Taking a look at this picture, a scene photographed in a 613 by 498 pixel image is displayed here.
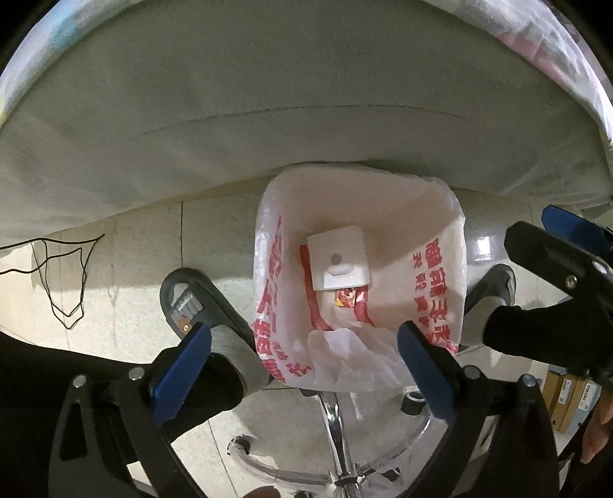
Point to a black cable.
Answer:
(65, 275)

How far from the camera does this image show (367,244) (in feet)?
1.30

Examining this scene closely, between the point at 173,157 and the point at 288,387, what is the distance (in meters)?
0.44

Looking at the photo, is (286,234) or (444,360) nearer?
(444,360)

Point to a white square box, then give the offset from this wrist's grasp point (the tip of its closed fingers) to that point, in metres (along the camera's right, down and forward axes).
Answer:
(337, 261), offset (0.056, -0.029, 0.258)

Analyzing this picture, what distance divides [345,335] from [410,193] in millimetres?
186

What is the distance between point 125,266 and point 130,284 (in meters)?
0.04

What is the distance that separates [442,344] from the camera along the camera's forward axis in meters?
0.23

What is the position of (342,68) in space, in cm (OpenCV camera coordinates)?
(1.7, -8.2, 7.6)

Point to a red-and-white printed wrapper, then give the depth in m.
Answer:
[350,303], 0.399 m

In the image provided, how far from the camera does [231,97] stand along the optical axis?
0.299 feet

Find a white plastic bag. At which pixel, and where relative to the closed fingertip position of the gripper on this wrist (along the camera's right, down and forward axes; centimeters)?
(433, 275), offset (17.0, -1.1, 14.5)

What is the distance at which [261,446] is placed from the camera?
0.41 metres

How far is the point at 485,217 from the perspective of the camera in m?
0.46

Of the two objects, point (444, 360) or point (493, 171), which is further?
point (493, 171)

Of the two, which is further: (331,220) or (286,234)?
(331,220)

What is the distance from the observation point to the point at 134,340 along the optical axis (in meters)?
0.42

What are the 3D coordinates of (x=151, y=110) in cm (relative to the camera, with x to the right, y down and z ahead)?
(-7.5, -7.3, 8.1)

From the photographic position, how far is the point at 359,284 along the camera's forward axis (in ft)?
1.29

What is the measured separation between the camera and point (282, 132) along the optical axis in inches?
5.38

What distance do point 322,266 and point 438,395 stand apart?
32.6 cm
